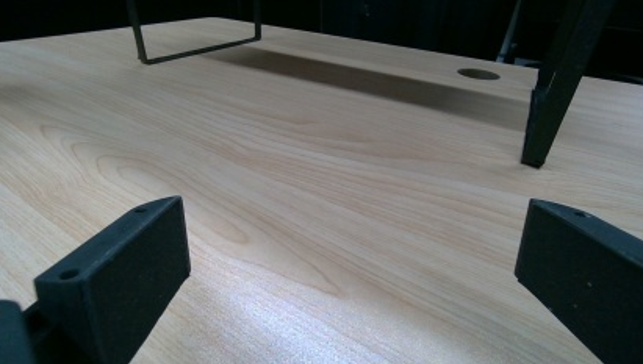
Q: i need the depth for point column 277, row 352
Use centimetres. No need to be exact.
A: 15 centimetres.
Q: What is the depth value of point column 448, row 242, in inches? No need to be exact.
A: 9 inches.
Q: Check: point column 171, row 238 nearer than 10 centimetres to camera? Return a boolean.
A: True
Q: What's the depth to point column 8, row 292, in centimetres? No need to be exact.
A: 17 centimetres.
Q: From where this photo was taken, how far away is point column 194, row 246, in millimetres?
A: 207 millimetres.
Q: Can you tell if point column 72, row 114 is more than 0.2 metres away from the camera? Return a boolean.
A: True
